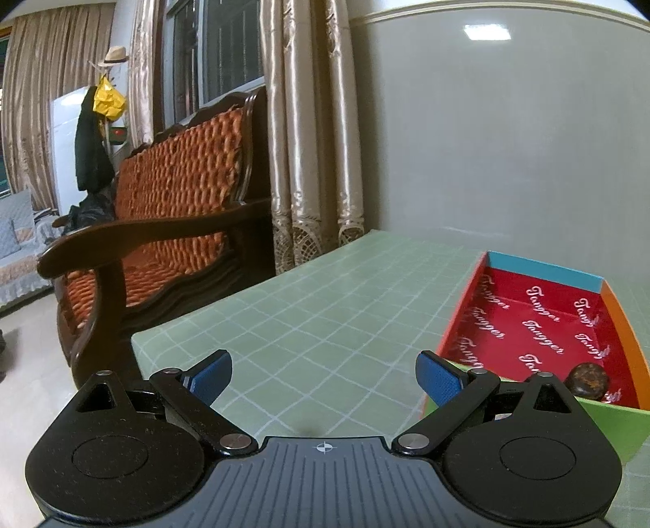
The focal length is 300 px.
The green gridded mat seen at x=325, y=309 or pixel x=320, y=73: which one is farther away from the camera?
pixel x=320, y=73
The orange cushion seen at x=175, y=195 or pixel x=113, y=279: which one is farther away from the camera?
the orange cushion seen at x=175, y=195
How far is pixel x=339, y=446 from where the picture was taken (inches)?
approx. 2.4 inches
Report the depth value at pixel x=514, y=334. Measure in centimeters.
approx. 26.3 centimeters
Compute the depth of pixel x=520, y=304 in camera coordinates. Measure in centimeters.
approx. 31.6 centimeters
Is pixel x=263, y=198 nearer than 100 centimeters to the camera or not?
yes
